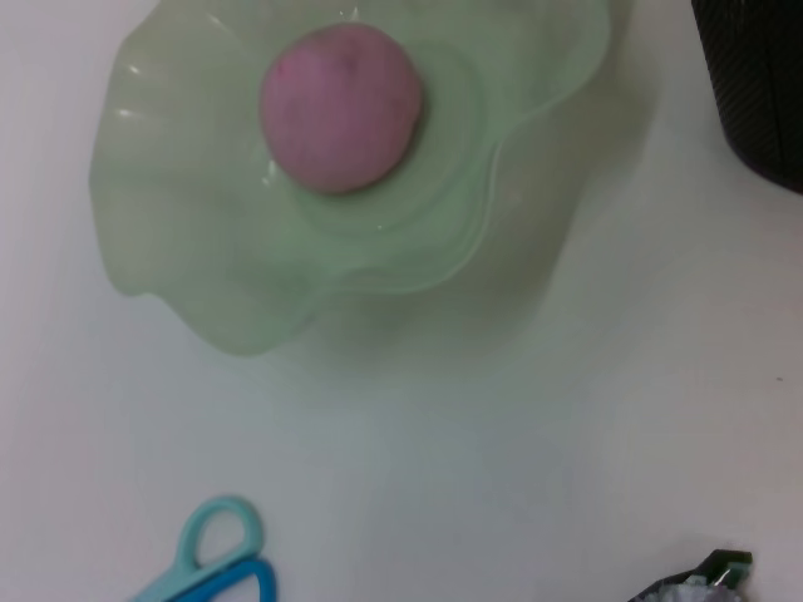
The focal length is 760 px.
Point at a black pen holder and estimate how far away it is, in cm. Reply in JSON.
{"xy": [765, 88], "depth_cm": 19.3}
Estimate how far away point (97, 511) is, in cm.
32.0
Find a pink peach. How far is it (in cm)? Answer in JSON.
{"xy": [341, 105], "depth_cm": 27.5}
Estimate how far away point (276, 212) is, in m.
0.325
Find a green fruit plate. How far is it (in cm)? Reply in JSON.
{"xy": [190, 251], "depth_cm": 29.8}
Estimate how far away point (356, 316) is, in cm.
29.4
